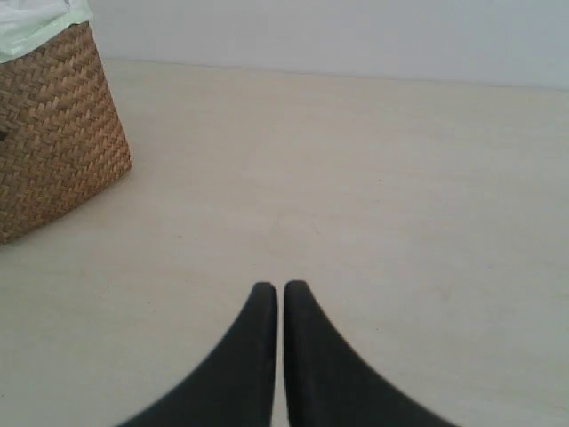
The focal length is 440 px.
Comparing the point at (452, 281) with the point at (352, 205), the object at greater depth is the point at (352, 205).
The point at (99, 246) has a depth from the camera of 39.5 cm.
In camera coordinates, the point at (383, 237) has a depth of 38.3 cm.
